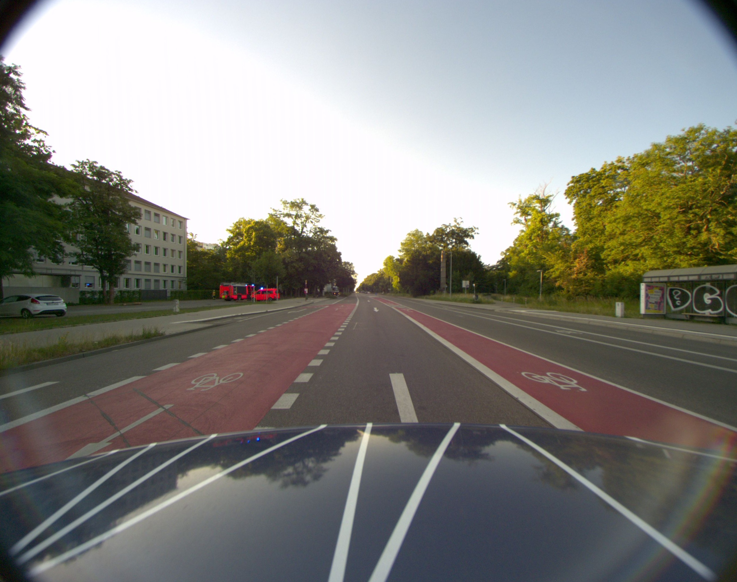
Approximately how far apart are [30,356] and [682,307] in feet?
90.5

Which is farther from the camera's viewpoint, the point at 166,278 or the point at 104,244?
the point at 166,278

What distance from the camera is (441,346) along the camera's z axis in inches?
307

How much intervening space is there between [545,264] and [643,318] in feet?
68.3

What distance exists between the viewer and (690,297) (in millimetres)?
14524

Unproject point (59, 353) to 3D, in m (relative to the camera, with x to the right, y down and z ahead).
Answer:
(-7.78, 1.49, 6.48)

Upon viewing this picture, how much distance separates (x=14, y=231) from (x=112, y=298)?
2178cm

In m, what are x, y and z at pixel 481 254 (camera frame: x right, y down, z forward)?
(27.79, -9.76, 64.31)

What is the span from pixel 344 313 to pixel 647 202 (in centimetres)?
3230

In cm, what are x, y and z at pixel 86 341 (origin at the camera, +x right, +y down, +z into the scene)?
(-808, 136, 737)

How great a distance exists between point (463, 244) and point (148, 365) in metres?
76.9

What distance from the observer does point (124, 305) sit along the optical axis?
3023 cm

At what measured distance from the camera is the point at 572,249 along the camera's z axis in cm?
3150

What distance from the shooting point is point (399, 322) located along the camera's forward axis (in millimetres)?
13885

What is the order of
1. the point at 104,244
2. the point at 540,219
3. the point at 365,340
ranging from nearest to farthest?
the point at 365,340
the point at 104,244
the point at 540,219

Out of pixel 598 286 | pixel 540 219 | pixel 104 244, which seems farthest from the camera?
pixel 540 219

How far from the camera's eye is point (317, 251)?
5455cm

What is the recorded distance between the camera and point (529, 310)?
23179 millimetres

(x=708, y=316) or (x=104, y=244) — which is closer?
(x=708, y=316)

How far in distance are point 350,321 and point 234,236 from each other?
6286 centimetres

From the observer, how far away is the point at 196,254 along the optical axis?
222 ft

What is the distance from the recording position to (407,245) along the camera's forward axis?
259 ft
